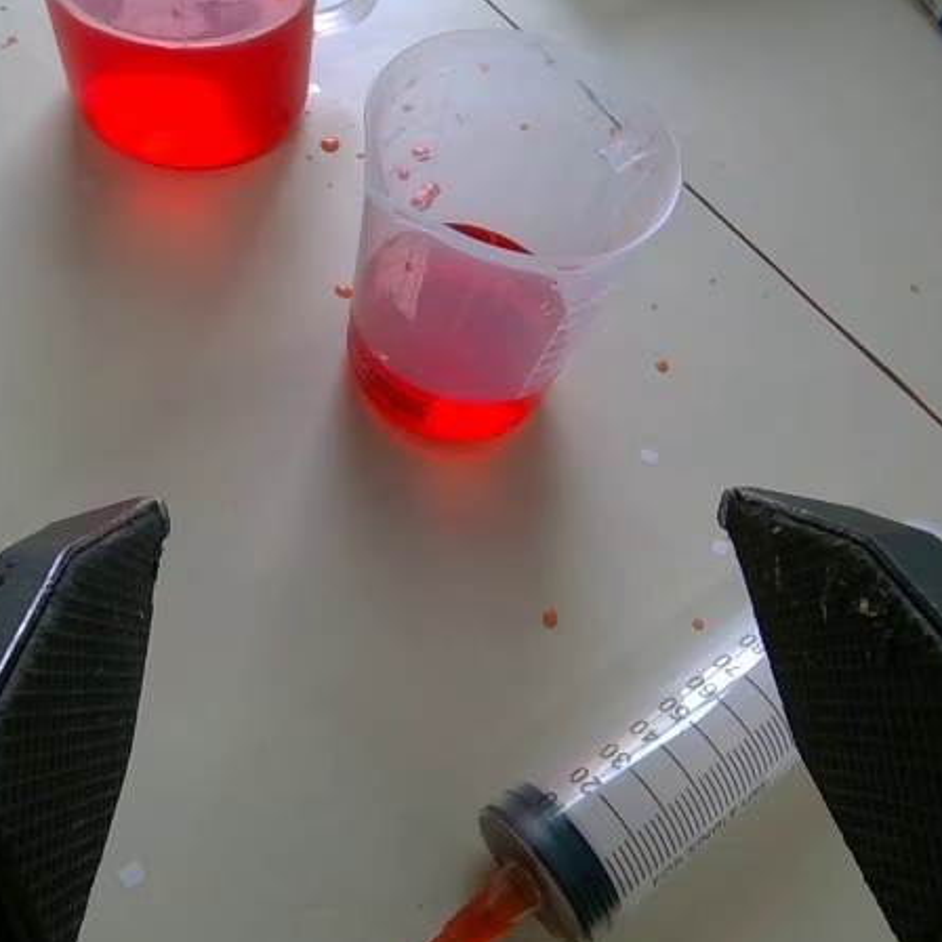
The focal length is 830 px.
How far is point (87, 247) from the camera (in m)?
0.273
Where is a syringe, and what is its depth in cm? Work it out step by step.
Pixel: (583, 850)
Endpoints: (568, 779), (648, 894)
Span in pixels = sqrt((648 - 568)**2 + (894 - 779)**2) = 140 px
True span ~ 3.1 cm
Depth = focal length * true span / span in pixels = 830 * 3.1 / 140 = 18.4 cm
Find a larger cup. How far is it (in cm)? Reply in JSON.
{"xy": [186, 55], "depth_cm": 25.1}
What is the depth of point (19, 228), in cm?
27.3
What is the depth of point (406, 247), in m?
0.202
